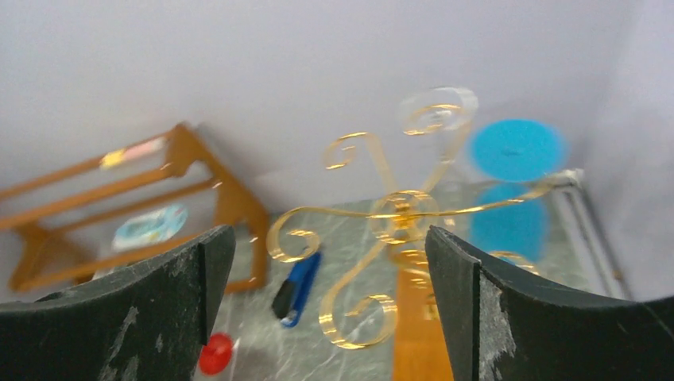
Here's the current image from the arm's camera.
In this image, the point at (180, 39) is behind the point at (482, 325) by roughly 38.3 centimeters.
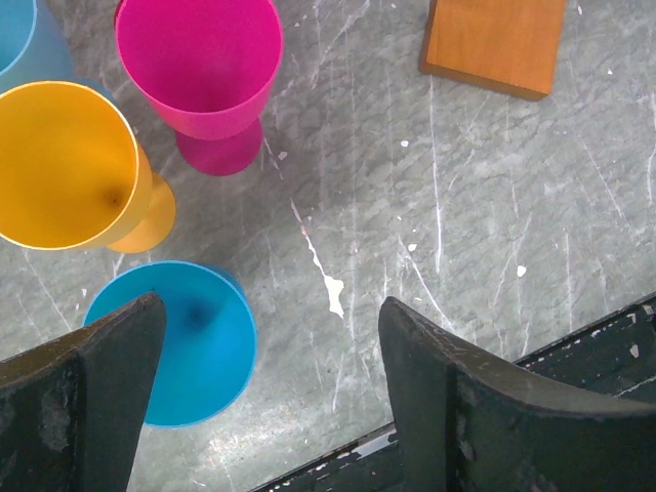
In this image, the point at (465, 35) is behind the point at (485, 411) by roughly 33.7 centimeters.
